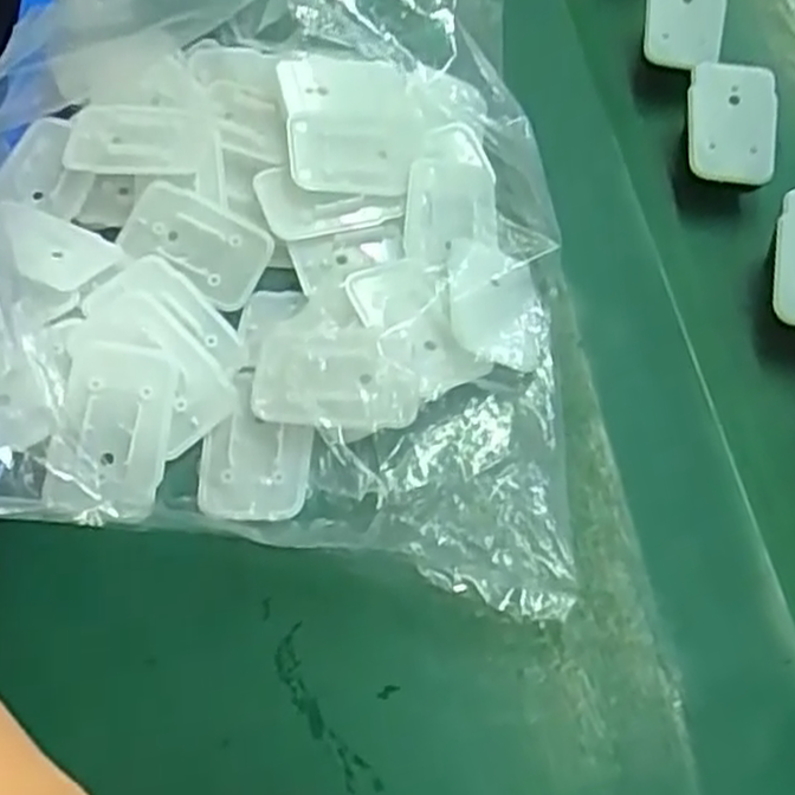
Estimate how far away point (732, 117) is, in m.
0.444
